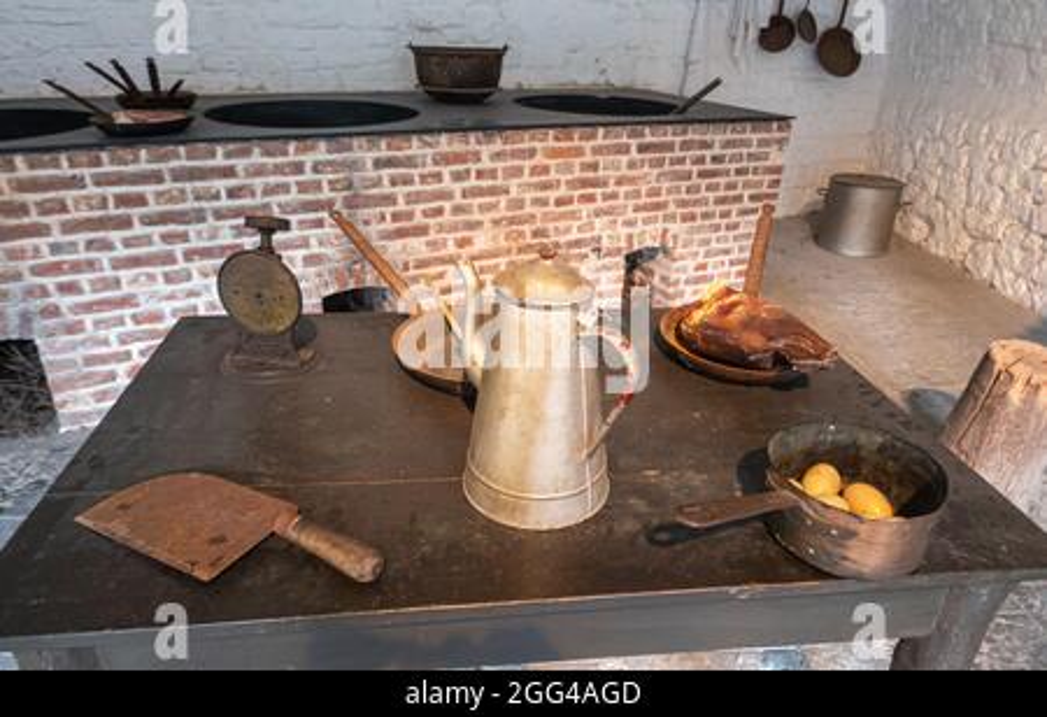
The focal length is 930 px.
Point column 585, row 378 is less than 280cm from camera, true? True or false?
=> true
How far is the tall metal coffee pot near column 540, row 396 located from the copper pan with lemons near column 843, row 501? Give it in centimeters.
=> 39.6cm
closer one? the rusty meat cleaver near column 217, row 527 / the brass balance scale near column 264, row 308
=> the rusty meat cleaver
